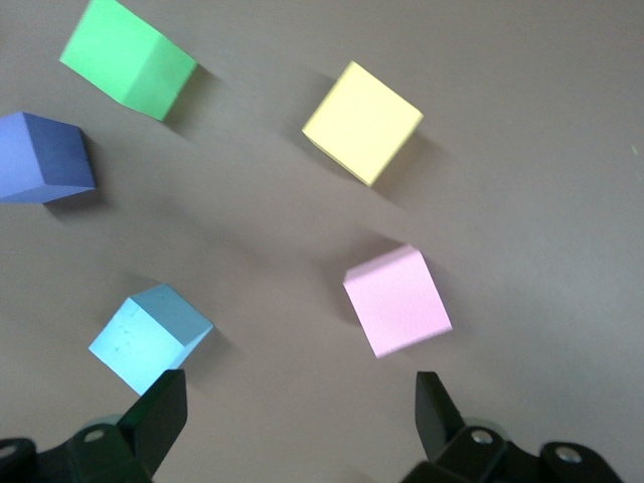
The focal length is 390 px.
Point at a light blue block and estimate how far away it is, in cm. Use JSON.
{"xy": [151, 337], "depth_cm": 31.1}
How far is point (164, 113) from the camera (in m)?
0.349
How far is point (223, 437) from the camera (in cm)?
37.8
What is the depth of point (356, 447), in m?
0.364
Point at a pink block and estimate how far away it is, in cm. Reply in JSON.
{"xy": [397, 300], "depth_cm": 28.2}
